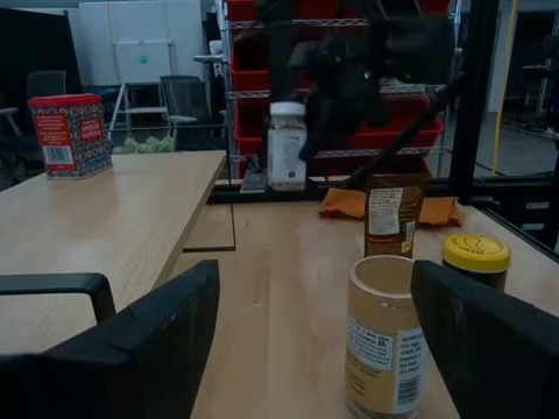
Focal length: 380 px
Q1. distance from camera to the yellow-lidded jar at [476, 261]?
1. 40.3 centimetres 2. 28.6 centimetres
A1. 2

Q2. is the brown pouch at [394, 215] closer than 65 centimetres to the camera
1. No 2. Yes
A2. 2

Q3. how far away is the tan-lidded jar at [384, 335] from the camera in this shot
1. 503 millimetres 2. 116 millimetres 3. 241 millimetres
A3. 3

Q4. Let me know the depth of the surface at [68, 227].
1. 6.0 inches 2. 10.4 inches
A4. 2

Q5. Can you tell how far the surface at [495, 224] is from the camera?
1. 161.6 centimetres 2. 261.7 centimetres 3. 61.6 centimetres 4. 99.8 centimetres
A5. 3

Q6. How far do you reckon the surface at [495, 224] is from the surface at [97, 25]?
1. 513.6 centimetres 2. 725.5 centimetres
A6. 1

